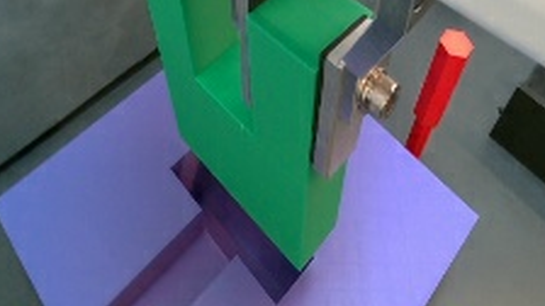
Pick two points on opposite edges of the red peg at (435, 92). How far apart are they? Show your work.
Actual span ≈ 1.8 cm
Endpoints: (424, 87), (448, 98)
Span in the image = √((448 - 424)² + (98 - 87)²) = 26 px
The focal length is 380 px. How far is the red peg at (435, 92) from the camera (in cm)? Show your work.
Distance from the camera = focal length · actual span / span in the image = 380 · 1.8 / 26 = 26.3 cm
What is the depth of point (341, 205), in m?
0.255
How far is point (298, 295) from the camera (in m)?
0.229
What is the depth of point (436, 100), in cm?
28.0
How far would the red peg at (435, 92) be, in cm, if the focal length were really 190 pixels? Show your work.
Distance from the camera = focal length · actual span / span in the image = 190 · 1.8 / 26 = 13.2 cm
